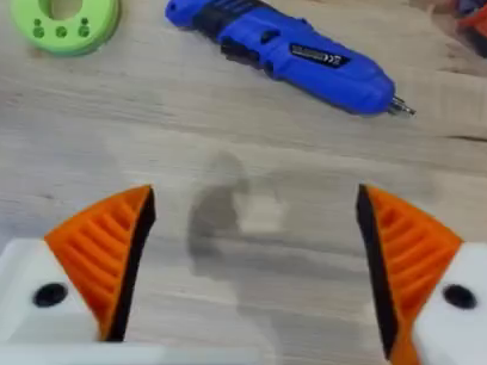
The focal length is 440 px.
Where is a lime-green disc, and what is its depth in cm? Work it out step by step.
Location: (71, 36)
Opposite edges: (12, 11), (119, 11)
Size in the image = 119 - 12 = 107 px
Physical size ≈ 8.9 cm
Distance from the camera = focal length * physical size / size in the image = 440 * 8.9 / 107 = 36.6 cm
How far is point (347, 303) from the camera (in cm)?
39.5
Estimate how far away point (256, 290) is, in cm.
39.3
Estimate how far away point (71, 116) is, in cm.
39.1
